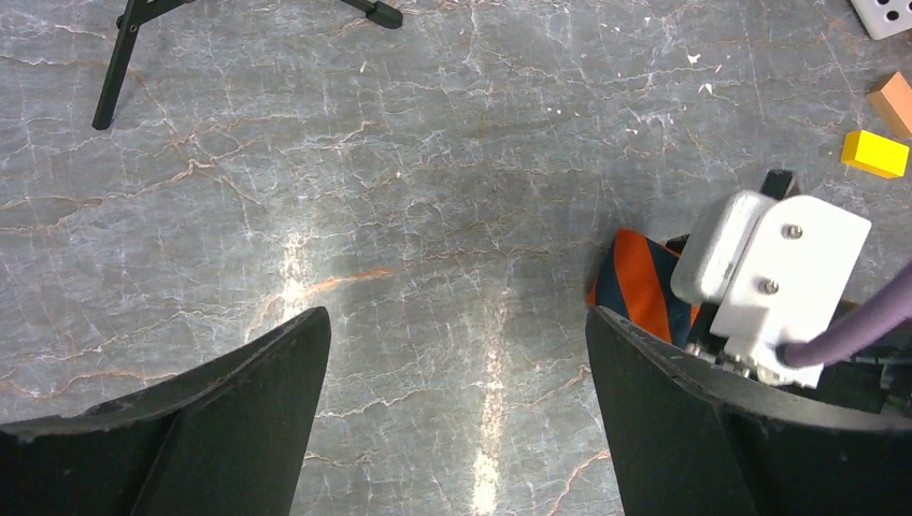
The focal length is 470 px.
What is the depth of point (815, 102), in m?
0.369
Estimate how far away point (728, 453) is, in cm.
7.0
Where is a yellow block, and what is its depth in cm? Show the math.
Position in the image: (872, 153)
Edges: (869, 172), (882, 137)
Span in the image = sqrt((882 - 869)^2 + (172 - 137)^2) = 37 px
Physical span ≈ 2.9 cm
Depth = focal length * physical span / span in the image = 470 * 2.9 / 37 = 36.8 cm
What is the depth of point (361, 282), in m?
0.300
